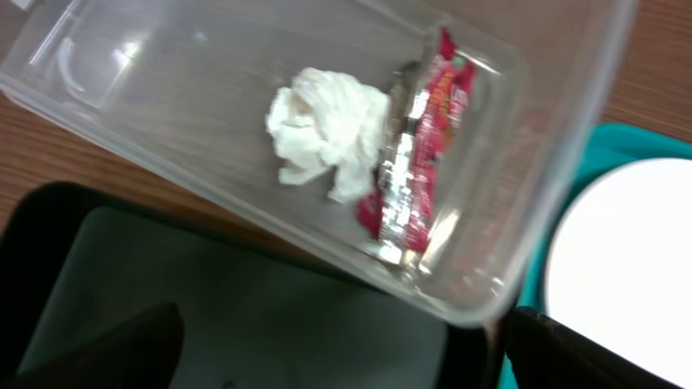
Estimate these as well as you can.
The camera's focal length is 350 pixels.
Estimate how much forward motion is left before the fingertips come level with the teal tray near [621, 145]. Report lengths in cm. Just the number.
16.7
Checking alignment with the white plate near [619, 271]: does the arm go left or right?
right
Approach-axis distance from fingertips to the white plate near [619, 271], please. Report lengths in cm. Just the number.
12.0
teleop check: sideways distance from claw to the teal tray near [621, 145] in cm?
19.5 to the right
